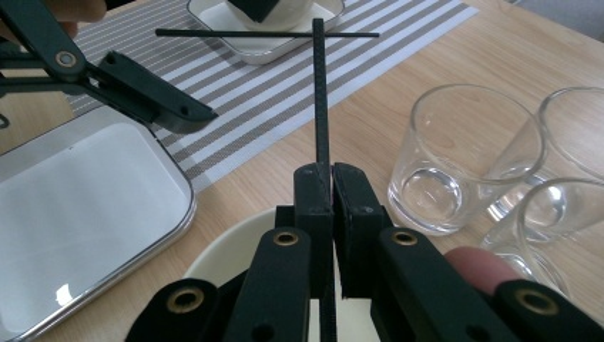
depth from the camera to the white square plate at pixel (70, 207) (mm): 240
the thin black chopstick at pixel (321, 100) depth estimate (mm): 124
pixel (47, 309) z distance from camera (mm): 201
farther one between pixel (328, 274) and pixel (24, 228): pixel (24, 228)
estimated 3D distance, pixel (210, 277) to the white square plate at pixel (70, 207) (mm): 178
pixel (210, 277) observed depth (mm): 133
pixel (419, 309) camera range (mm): 52
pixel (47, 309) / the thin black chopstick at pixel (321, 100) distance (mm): 224
